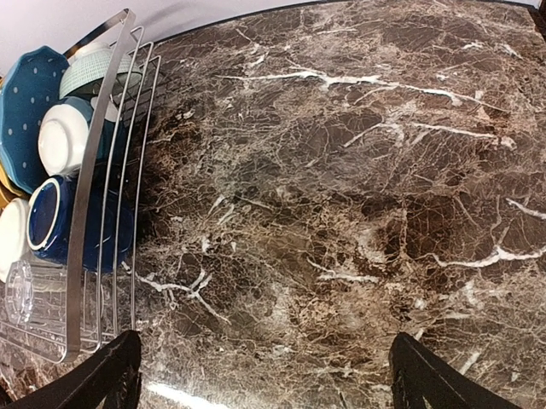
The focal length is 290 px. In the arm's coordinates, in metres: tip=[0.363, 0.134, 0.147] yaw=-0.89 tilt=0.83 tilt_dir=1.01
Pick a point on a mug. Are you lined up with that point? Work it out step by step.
Mug: pixel (52, 200)
Spot straight below the gripper: (325, 322)
Error right in the picture ≈ -0.213 m
Error up in the picture ≈ 0.093 m
Picture right, in the arm's axes = (cos(yaw), sin(yaw)) = (cos(-0.89), sin(-0.89)) = (0.629, -0.777)
Picture up, in the arm's axes = (-sin(yaw), cos(yaw)) = (0.777, 0.629)
Move = error right · picture right + error up · picture up = -0.213 · (0.629, -0.777) + 0.093 · (0.777, 0.629) = (-0.062, 0.224) m
Target = tip + move = (0.363, 0.134) + (-0.062, 0.224) = (0.301, 0.358) m
Length of the move = √((-0.062)² + 0.224²) = 0.232 m
Lined up (within 0.02 m)? 0.232 ≥ 0.02, so no
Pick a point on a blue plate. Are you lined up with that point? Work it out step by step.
Blue plate: pixel (29, 93)
Spot straight below the gripper: (325, 322)
Error right in the picture ≈ -0.273 m
Error up in the picture ≈ 0.215 m
Picture right, in the arm's axes = (cos(yaw), sin(yaw)) = (cos(-0.89), sin(-0.89)) = (0.629, -0.777)
Picture up, in the arm's axes = (-sin(yaw), cos(yaw)) = (0.777, 0.629)
Move = error right · picture right + error up · picture up = -0.273 · (0.629, -0.777) + 0.215 · (0.777, 0.629) = (-0.005, 0.347) m
Target = tip + move = (0.363, 0.134) + (-0.005, 0.347) = (0.358, 0.481) m
Length of the move = √((-0.005)² + 0.347²) = 0.347 m
Lined up (within 0.02 m)? 0.347 ≥ 0.02, so no
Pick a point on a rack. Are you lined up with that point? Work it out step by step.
Rack: pixel (97, 300)
Spot straight below the gripper: (325, 322)
Error right in the picture ≈ -0.167 m
Error up in the picture ≈ 0.012 m
Picture right, in the arm's axes = (cos(yaw), sin(yaw)) = (cos(-0.89), sin(-0.89)) = (0.629, -0.777)
Picture up, in the arm's axes = (-sin(yaw), cos(yaw)) = (0.777, 0.629)
Move = error right · picture right + error up · picture up = -0.167 · (0.629, -0.777) + 0.012 · (0.777, 0.629) = (-0.096, 0.137) m
Target = tip + move = (0.363, 0.134) + (-0.096, 0.137) = (0.267, 0.271) m
Length of the move = √((-0.096)² + 0.137²) = 0.167 m
Lined up (within 0.02 m)? 0.167 ≥ 0.02, so no
